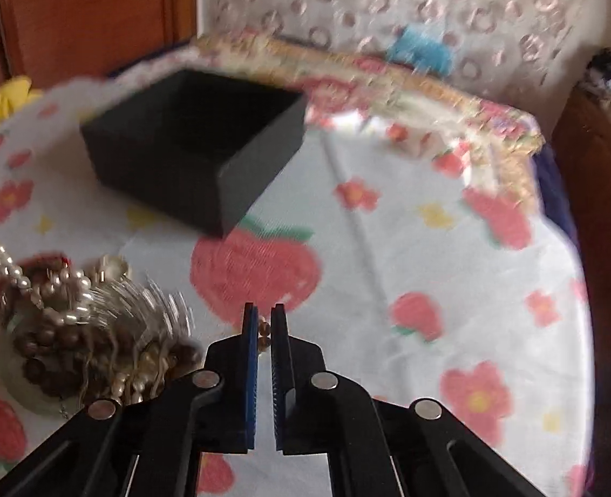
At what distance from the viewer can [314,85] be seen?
1.013 meters

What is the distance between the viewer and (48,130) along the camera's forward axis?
268 mm

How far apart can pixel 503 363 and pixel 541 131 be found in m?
2.138

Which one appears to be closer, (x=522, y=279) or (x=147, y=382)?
(x=147, y=382)

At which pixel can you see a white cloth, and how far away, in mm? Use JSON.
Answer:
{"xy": [401, 247], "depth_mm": 224}

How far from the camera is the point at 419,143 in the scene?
787 mm

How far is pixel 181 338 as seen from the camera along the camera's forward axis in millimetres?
154

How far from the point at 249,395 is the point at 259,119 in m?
0.241

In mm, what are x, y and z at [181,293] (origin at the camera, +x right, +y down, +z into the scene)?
(-70, 26, 178)

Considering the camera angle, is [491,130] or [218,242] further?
[491,130]

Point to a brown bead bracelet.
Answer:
[264,341]

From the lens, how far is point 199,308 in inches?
6.88

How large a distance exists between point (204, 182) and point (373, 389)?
0.142m

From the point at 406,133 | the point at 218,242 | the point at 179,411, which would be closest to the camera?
the point at 179,411

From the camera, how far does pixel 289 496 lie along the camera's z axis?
120mm

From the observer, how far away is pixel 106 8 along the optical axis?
72.5 centimetres

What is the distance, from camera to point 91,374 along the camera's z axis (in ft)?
0.408

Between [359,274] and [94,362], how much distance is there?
0.517 ft

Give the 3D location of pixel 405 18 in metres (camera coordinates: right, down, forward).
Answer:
(0.620, -1.296, 1.519)
